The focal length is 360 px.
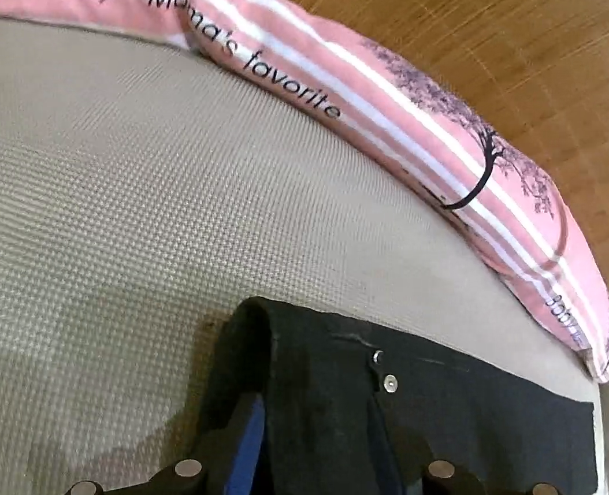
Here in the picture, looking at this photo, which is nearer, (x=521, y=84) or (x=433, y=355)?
(x=433, y=355)

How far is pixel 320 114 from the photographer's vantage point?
0.785ft

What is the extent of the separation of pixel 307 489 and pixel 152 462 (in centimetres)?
6.1

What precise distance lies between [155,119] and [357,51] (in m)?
0.140

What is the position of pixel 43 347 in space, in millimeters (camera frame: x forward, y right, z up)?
(100, -96, -32)

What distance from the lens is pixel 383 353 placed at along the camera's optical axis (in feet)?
0.606

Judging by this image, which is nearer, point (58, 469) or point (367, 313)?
point (58, 469)

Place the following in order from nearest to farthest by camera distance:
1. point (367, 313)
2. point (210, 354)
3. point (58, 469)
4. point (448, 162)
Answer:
point (58, 469) < point (210, 354) < point (367, 313) < point (448, 162)

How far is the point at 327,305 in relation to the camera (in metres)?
0.186

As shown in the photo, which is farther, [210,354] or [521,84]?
[521,84]

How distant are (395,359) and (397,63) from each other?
215mm

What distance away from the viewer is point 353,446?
5.41 inches

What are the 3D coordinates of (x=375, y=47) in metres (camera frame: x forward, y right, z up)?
(0.241, 0.053, 0.158)

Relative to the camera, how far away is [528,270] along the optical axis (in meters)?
0.312

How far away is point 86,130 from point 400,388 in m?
0.217

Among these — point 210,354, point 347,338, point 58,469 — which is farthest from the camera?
point 347,338

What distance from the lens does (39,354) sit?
98 mm

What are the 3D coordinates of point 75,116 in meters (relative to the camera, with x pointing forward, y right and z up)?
(0.146, -0.116, 0.072)

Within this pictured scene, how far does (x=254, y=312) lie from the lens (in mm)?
131

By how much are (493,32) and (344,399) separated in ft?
1.322

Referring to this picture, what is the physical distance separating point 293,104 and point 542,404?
0.396m

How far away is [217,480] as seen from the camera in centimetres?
6.5

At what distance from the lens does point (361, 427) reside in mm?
147
